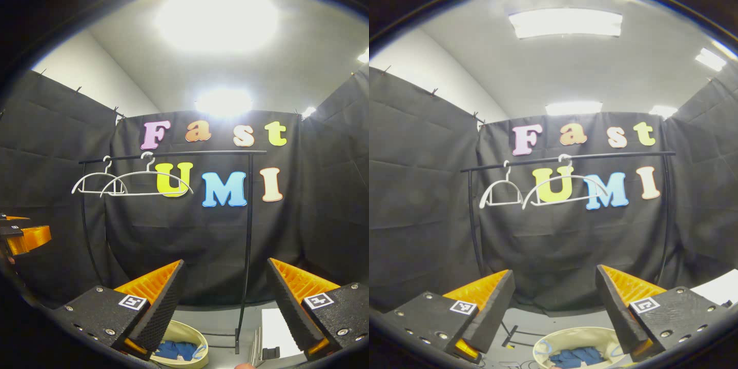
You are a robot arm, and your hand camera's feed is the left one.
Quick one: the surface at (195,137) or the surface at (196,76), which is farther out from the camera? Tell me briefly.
Farther: the surface at (196,76)

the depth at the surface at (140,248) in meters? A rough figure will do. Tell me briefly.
Depth: 1.3 meters.

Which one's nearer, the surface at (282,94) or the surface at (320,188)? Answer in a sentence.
That's the surface at (320,188).

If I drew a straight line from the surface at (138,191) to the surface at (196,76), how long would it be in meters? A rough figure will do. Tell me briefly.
Somewhere around 2.2 meters.

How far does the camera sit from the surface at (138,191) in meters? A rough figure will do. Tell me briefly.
Looks like 1.4 meters.

